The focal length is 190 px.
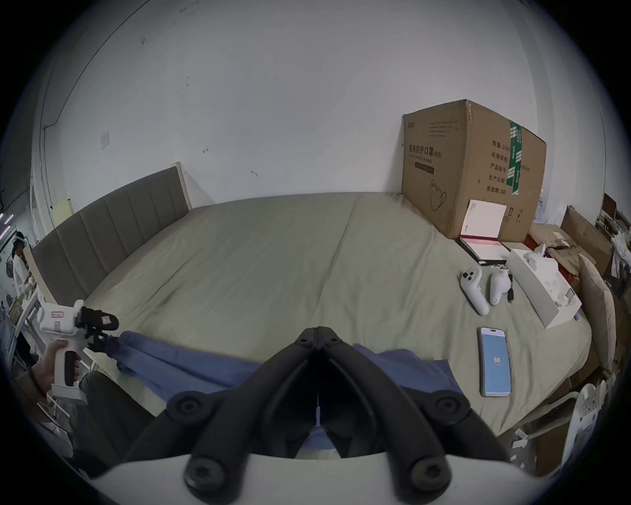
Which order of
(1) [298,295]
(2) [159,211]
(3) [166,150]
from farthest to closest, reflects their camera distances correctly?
(3) [166,150] > (2) [159,211] > (1) [298,295]

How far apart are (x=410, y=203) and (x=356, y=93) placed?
688 millimetres

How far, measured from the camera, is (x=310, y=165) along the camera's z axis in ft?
3.38

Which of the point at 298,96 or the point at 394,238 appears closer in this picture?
the point at 394,238

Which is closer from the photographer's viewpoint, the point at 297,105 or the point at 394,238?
the point at 394,238

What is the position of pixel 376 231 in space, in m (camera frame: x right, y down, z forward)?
(0.209, -0.073, 0.620)

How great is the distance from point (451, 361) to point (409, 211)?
69.9 centimetres

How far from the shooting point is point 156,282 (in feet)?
1.50

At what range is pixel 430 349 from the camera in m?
0.26

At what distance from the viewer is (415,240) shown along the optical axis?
0.56 meters

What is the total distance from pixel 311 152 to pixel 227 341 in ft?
3.38

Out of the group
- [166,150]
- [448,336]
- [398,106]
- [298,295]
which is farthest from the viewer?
[166,150]

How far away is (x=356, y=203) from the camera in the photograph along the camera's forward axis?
2.904 ft

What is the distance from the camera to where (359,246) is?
0.54m

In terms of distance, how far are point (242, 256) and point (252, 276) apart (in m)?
0.11

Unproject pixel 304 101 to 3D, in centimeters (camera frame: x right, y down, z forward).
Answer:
(-6.3, -84.8, 81.9)

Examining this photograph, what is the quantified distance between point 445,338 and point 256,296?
0.40 meters

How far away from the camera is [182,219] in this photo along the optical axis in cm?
100.2

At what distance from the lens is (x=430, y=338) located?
27.4cm

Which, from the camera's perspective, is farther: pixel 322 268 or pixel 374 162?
pixel 374 162

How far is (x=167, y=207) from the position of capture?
0.95 meters

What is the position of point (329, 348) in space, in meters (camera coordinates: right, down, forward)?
(0.007, 0.046, 0.083)

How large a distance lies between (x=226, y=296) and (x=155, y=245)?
673 millimetres
